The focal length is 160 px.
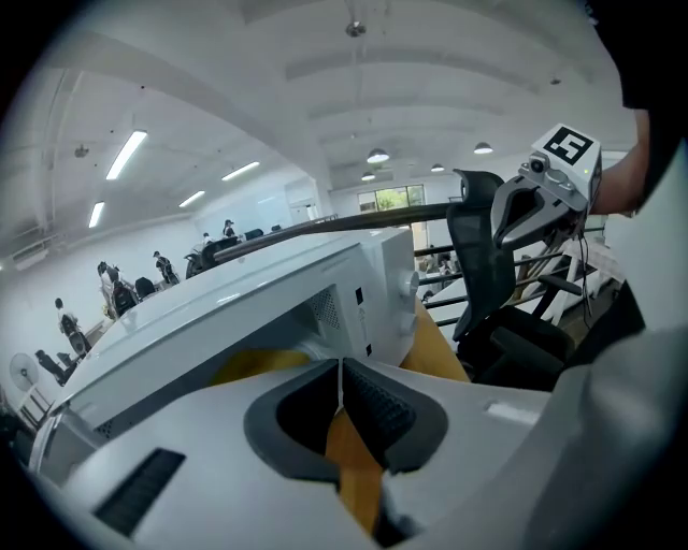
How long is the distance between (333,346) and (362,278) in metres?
0.13

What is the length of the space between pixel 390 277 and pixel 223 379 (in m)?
0.32

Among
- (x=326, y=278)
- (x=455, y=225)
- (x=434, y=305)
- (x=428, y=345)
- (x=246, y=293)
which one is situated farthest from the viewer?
(x=434, y=305)

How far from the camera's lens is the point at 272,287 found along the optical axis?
0.411 feet

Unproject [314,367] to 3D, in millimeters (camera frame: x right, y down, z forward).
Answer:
(-18, 56, 88)

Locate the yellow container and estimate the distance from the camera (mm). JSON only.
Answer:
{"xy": [259, 364], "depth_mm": 248}

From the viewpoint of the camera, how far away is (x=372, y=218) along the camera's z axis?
74.8 cm

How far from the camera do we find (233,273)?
0.605 ft

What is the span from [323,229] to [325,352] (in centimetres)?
62.6

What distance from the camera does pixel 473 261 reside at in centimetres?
53.0

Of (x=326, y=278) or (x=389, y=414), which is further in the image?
(x=326, y=278)

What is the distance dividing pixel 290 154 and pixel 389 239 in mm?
3240

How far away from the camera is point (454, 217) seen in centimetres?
49.7

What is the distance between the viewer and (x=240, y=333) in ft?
0.35

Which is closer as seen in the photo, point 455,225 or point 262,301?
point 262,301

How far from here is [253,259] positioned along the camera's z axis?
246 millimetres

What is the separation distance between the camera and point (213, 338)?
0.306 ft

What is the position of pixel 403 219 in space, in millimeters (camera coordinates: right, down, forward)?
(284, -261, 724)
